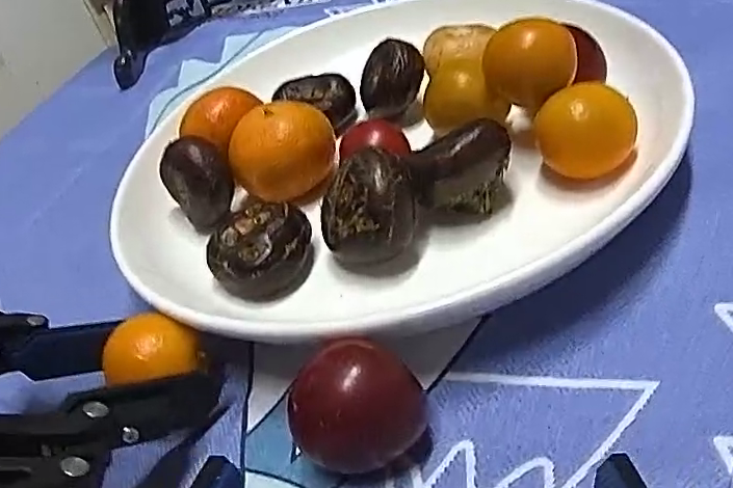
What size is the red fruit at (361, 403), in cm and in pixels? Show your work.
Physical size ≈ 3.7 cm
Endpoints: (302, 452), (407, 367)
Apparent size = √((407 − 302)² + (452 − 367)²) = 135 px
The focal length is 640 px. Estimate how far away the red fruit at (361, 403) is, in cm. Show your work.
Depth = focal length × physical size ÷ apparent size = 640 × 3.7 ÷ 135 = 17.5 cm
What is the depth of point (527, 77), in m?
0.233
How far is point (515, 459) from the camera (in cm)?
17.5
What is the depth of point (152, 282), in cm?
22.2
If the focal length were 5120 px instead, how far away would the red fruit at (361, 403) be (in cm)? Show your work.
Depth = focal length × physical size ÷ apparent size = 5120 × 3.7 ÷ 135 = 140.3 cm
